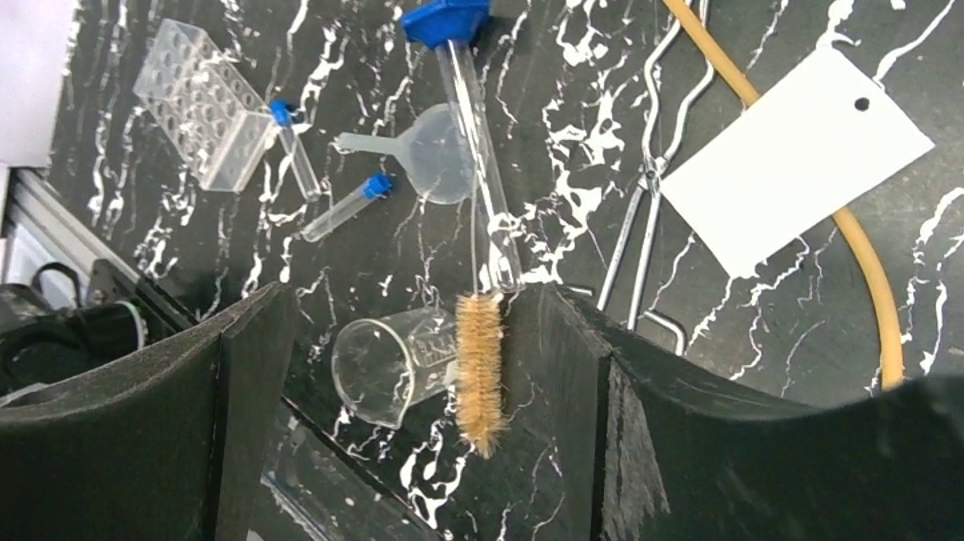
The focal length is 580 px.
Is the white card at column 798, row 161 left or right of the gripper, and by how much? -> right by 16.8 centimeters
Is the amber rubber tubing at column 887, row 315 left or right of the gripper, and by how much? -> right by 19.9 centimeters
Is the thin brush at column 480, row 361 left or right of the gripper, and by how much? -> right by 3.0 centimeters
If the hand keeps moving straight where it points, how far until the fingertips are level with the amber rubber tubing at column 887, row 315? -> 4.4 centimeters
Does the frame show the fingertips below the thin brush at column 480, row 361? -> no
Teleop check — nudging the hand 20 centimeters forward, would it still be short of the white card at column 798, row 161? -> no
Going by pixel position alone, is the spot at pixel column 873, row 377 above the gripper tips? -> no
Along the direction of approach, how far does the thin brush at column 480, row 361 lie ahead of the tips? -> 7.2 centimeters
